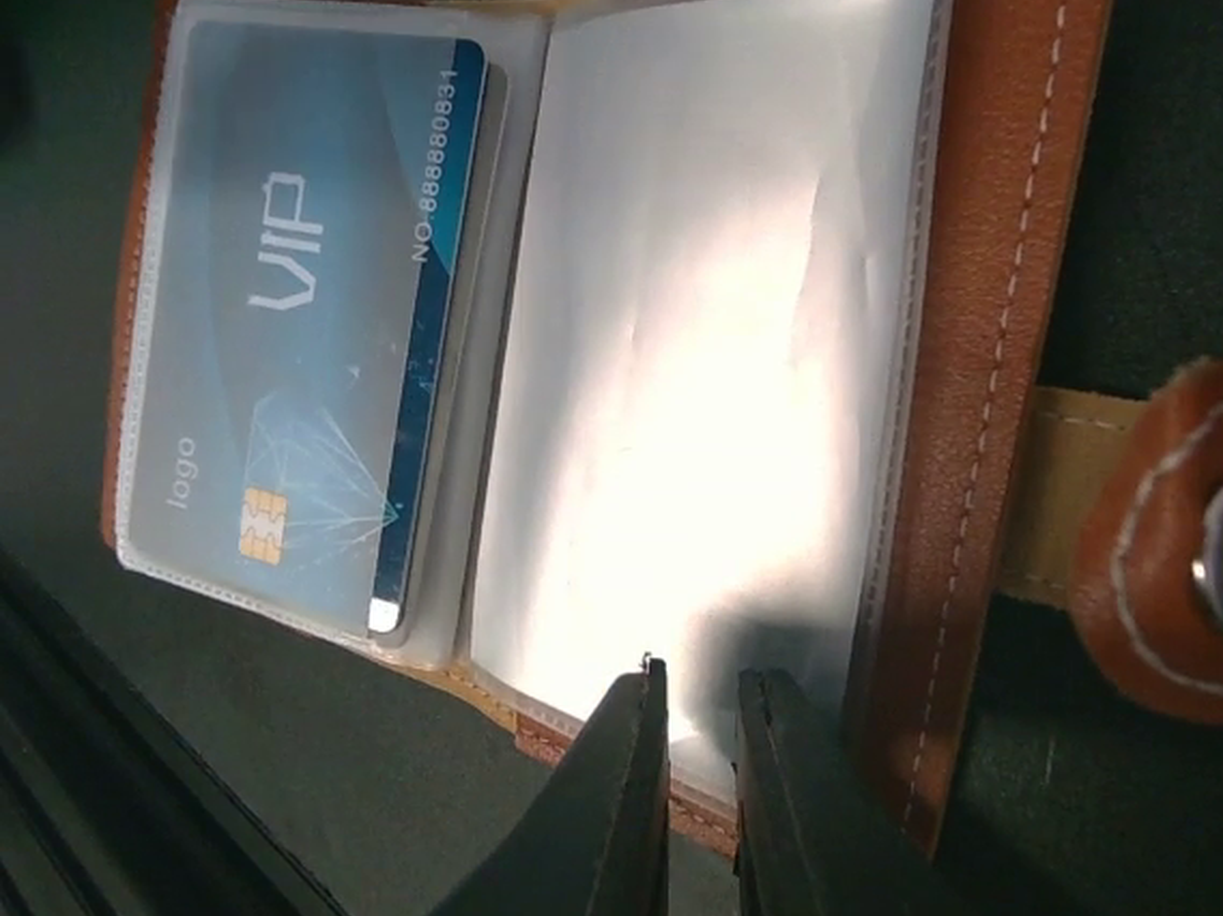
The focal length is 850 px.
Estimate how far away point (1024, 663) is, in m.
0.086
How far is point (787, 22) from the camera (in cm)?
8.5
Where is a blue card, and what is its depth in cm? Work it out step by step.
Position in the image: (312, 153)
Edge pixels: (251, 595), (334, 14)
Span in pixels = √((334 − 251)² + (595 − 14)²) = 587 px
True span ≈ 8.8 cm
Distance = focal length × true span / span in pixels = 850 × 8.8 / 587 = 12.7 cm
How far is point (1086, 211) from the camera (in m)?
0.083
